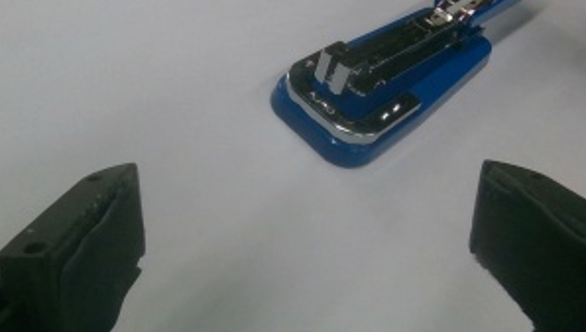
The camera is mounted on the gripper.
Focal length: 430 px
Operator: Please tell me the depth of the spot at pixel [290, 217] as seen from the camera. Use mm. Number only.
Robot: 173
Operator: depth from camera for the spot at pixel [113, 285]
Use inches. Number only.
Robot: 3.1
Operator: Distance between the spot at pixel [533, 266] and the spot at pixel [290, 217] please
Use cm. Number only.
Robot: 10.4
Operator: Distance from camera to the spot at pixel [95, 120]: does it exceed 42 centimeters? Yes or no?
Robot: no
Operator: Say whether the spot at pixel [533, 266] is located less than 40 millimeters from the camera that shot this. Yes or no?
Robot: no
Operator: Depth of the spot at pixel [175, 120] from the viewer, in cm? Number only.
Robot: 19.1
